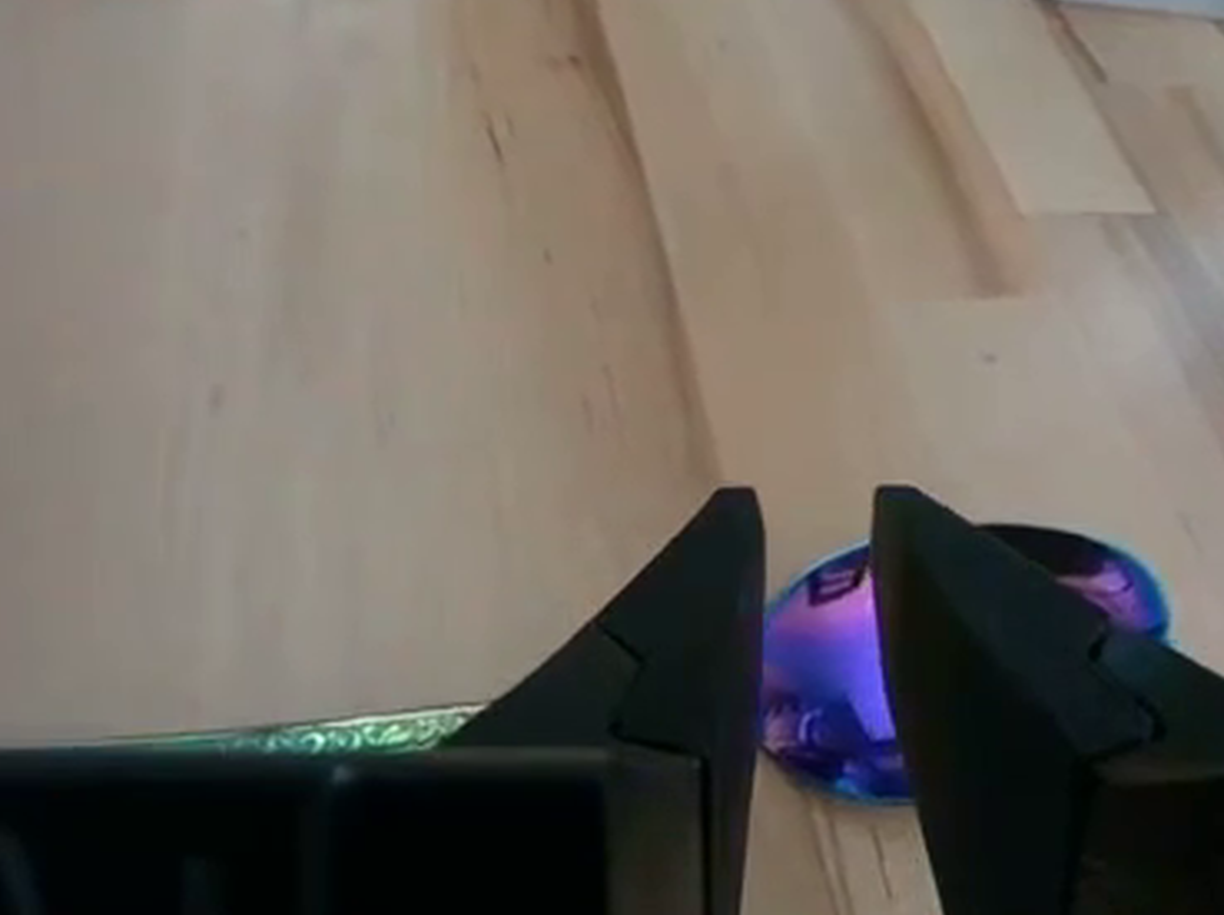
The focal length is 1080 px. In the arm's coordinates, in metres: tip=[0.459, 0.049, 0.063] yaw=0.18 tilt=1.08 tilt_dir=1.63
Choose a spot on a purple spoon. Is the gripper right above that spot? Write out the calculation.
Purple spoon: pixel (844, 677)
Going straight down, the gripper lands at: (687, 763)
Gap right in the picture: about 0.021 m
Gap up in the picture: about 0.010 m
Picture right, in the arm's axes = (cos(yaw), sin(yaw)) = (cos(0.18), sin(0.18)) = (0.984, 0.179)
Picture up, in the arm's axes = (-sin(yaw), cos(yaw)) = (-0.179, 0.984)
Move = gap right * picture right + gap up * picture up = 0.021 * (0.984, 0.179) + 0.010 * (-0.179, 0.984) = (0.019, 0.014) m
Target = tip + move = (0.459, 0.049) + (0.019, 0.014) = (0.478, 0.063) m
Length of the move = sqrt(0.019^2 + 0.014^2) = 0.024 m
Lined up (within 0.02 m)? 0.024 >= 0.02, so no
